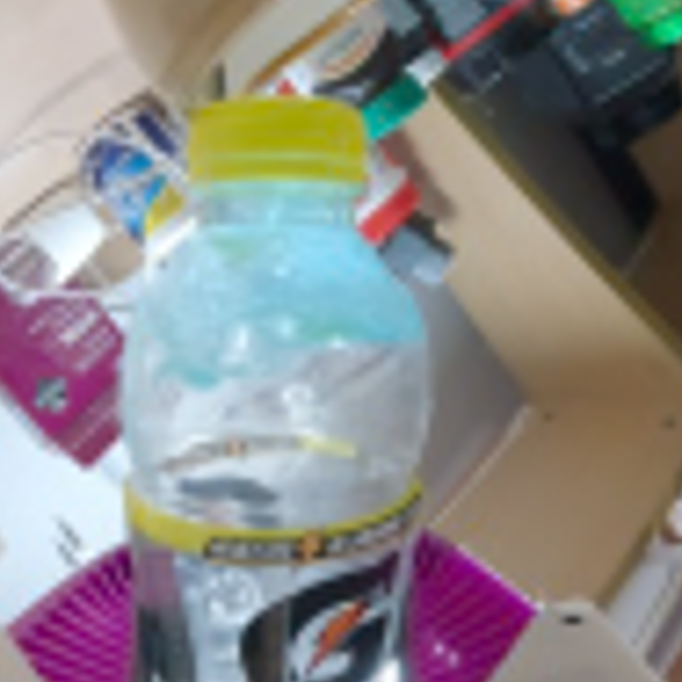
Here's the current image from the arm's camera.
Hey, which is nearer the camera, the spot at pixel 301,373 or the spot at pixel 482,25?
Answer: the spot at pixel 301,373
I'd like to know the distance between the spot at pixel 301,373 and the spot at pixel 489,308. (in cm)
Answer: about 57.8cm
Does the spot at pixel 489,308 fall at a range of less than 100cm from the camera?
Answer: yep
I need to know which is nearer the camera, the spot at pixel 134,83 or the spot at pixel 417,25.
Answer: the spot at pixel 134,83
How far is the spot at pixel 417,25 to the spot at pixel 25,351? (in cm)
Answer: about 37.2cm
